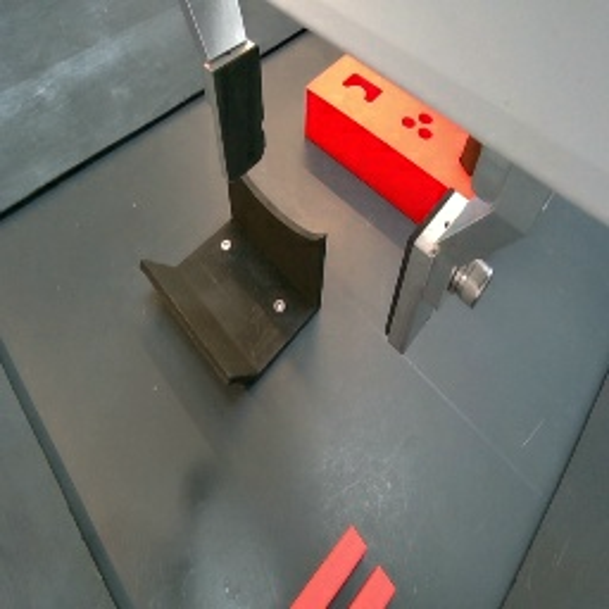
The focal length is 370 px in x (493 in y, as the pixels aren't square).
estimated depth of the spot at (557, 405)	30.7 centimetres
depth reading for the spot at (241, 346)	31.9 centimetres
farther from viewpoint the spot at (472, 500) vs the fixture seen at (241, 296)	The fixture seen at (241, 296)
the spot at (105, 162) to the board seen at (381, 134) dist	31.3 centimetres
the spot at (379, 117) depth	39.1 centimetres
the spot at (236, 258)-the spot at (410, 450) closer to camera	The spot at (410, 450)
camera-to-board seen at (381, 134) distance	37.9 centimetres
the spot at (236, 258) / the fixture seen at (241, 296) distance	3.5 centimetres
